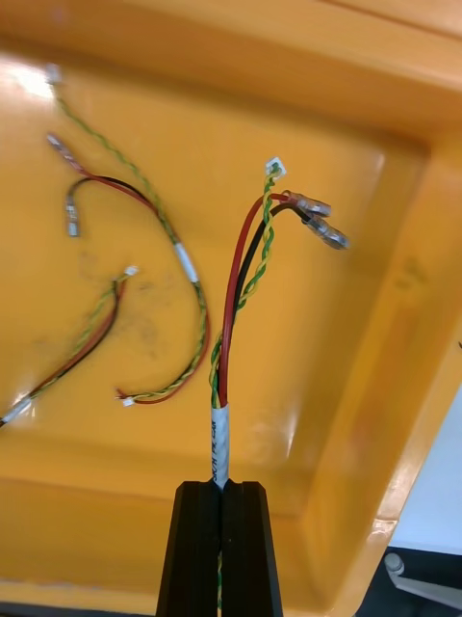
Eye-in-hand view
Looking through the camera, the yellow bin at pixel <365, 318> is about 235 mm away.
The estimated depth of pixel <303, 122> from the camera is 196 mm.
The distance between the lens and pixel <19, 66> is 180 mm.
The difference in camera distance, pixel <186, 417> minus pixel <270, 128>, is 55 mm.
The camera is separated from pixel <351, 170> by 204 mm.
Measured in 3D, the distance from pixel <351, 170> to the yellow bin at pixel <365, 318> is 88 mm.
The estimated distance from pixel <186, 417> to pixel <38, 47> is 218 mm.
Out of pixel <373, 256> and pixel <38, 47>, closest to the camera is pixel <38, 47>.
